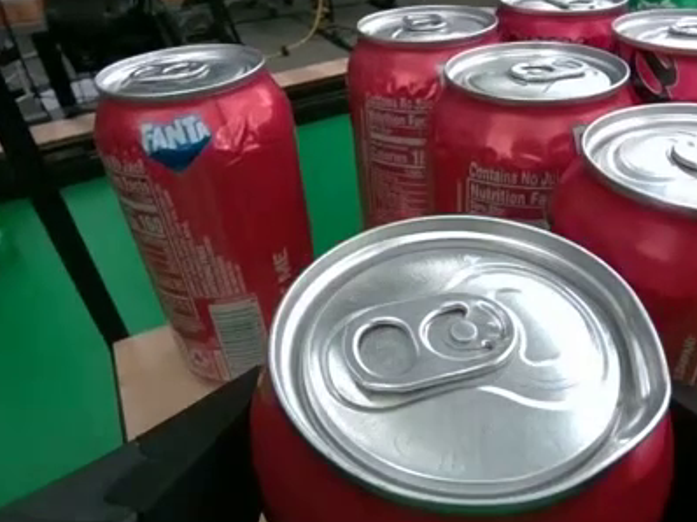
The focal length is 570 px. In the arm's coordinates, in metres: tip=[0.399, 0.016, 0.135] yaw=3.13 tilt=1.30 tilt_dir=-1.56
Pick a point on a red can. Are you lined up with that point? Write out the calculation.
Red can: at (463, 400)
Going straight down, the gripper lands at: (462, 395)
Error right in the image ≈ -0.002 m
Error up in the image ≈ -0.026 m
Image right, in the arm's axes = (cos(yaw), sin(yaw)) = (cos(3.13), sin(3.13)) = (-1.000, 0.012)
Image up, in the arm's axes = (-sin(yaw), cos(yaw)) = (-0.012, -1.000)
Move = error right × image right + error up × image up = -0.002 × (-1.000, 0.012) + (-0.026) × (-0.012, -1.000) = (0.002, 0.026) m
Goal = tip + move = (0.399, 0.016) + (0.002, 0.026) = (0.401, 0.042) m
Length of the move = √(0.002² + 0.026²) = 0.026 m
Lined up (within 0.02 m)? 0.026 ≥ 0.02, so no
